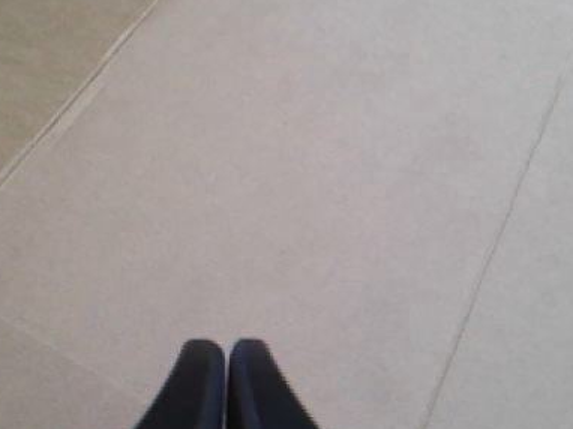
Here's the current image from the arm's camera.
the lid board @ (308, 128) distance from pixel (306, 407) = 12.4cm.
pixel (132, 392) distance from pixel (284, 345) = 5.7cm.
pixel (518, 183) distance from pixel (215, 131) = 13.0cm.
